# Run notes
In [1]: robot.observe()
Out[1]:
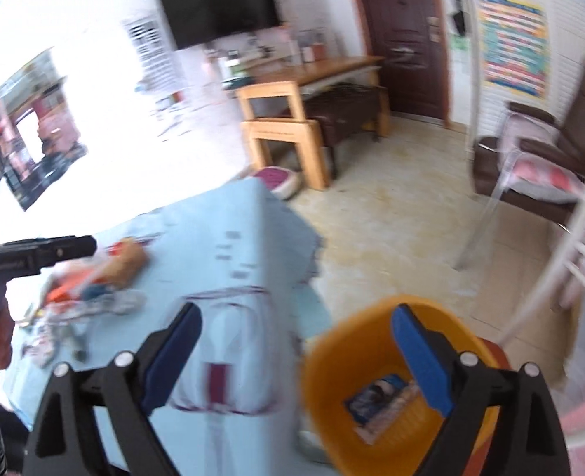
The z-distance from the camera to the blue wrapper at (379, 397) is 35 centimetres.
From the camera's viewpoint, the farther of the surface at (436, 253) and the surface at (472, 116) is the surface at (472, 116).
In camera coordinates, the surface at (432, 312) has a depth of 27 centimetres.
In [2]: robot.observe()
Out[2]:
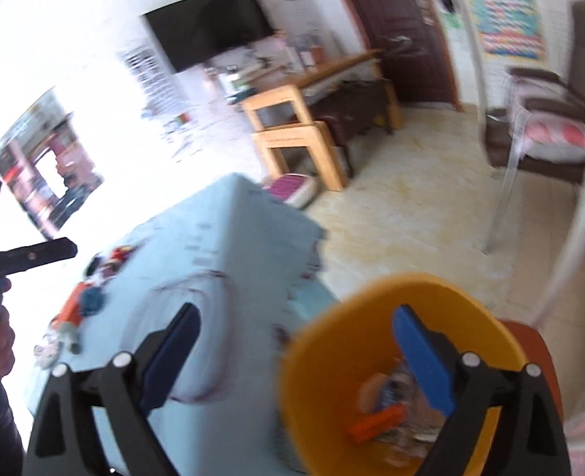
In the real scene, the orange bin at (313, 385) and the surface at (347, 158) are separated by 150 centimetres, point to point.
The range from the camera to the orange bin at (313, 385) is 25 centimetres.
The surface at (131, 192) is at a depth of 135 centimetres.
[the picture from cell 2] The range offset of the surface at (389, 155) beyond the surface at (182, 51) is 46 centimetres.
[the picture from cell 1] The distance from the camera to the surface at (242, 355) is 18 centimetres.
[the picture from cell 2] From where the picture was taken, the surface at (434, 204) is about 116 centimetres away.
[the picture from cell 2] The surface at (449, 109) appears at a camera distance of 190 centimetres.
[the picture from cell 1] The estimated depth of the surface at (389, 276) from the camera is 105 centimetres.
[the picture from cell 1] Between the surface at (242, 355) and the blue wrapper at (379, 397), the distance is 31 centimetres.
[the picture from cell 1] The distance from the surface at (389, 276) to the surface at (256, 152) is 132 centimetres.
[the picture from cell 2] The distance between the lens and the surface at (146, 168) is 138 centimetres.
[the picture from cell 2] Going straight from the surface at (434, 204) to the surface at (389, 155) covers 67 centimetres.
